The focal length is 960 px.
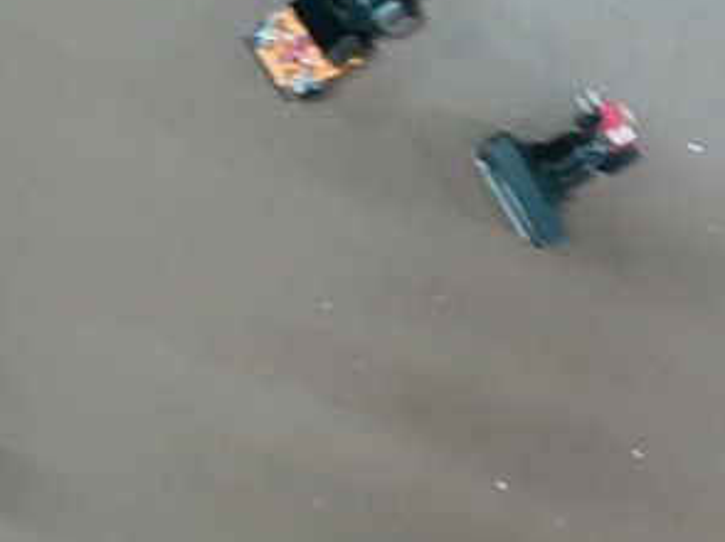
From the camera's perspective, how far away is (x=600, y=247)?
0.426 meters

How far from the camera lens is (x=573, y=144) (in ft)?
1.314

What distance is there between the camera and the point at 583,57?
409mm

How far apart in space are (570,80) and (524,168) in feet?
0.163

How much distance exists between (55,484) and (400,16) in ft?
1.008

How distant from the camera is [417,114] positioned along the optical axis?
0.431m

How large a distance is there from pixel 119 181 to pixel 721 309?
0.948ft

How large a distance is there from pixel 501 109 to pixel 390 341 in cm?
12.1

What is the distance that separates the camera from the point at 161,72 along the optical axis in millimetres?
454

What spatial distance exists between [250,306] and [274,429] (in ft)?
0.212

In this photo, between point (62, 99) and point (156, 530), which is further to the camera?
point (156, 530)

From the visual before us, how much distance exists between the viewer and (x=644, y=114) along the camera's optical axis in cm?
40.9

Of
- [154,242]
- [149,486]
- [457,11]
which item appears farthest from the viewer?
[149,486]

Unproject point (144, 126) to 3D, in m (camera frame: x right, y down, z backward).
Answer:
(-0.101, -0.067, -0.463)

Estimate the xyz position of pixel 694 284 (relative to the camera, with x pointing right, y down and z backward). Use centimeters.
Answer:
(15.0, 0.6, -42.0)

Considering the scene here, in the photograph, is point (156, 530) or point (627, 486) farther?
point (156, 530)

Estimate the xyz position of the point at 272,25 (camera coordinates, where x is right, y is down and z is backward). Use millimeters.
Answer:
(-36, -102, -410)

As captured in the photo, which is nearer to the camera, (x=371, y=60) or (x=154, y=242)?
(x=371, y=60)

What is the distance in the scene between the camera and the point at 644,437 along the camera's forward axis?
44.1cm

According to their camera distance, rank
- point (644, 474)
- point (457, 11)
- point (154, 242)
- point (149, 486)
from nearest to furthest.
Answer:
point (457, 11)
point (644, 474)
point (154, 242)
point (149, 486)

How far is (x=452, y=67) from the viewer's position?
0.423 m

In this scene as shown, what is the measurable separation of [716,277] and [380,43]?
183 mm

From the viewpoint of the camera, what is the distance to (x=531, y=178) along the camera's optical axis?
395 mm
